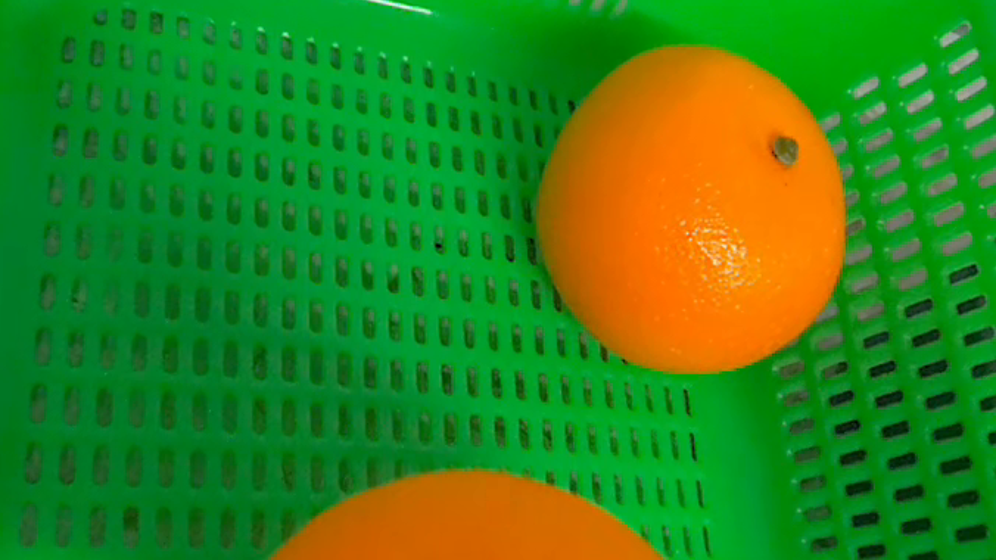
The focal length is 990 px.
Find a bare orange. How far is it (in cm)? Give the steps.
Pixel: (690, 193)
Edges: (591, 91), (795, 338)
Apparent span = sqrt((795 - 591)**2 + (338 - 91)**2) = 320 px
Real span ~ 7.1 cm
Distance from the camera = focal length * real span / apparent span = 990 * 7.1 / 320 = 22.0 cm
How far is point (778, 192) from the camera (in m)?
0.22
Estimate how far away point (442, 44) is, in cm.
26.8
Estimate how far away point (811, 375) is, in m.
0.25
